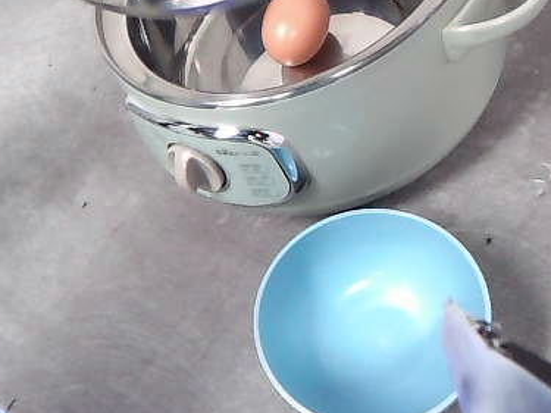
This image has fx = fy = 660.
How far should you strafe to line up with the egg at column 294, row 28 (cm)?
4.6 right
What distance along the pointing axis separates the jaws from the egg at column 294, row 28 (cm)?
32.1
According to the camera on the gripper, do we move up or down to point at the egg at column 294, row 28?
up
